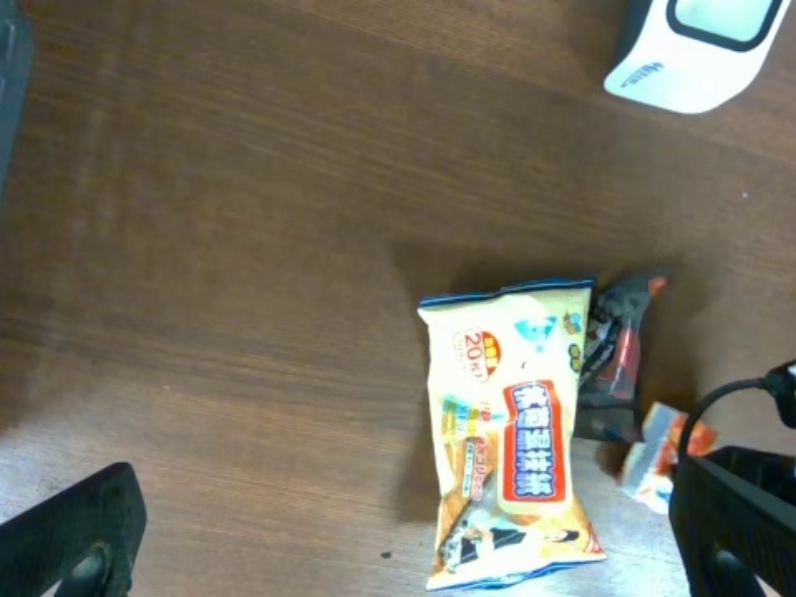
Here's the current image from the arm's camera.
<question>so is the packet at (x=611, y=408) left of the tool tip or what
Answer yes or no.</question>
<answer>No.</answer>
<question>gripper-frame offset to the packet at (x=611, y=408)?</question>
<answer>Right by 15.0 cm, down by 17.8 cm, forward by 25.6 cm.</answer>
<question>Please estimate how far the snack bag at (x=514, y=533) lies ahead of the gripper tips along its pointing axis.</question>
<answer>18.3 cm.</answer>
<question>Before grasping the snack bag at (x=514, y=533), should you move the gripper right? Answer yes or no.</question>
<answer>Yes.</answer>
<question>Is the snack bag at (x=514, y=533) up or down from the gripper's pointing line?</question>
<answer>Down.</answer>
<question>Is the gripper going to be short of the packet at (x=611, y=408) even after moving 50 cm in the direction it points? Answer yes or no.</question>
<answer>No.</answer>
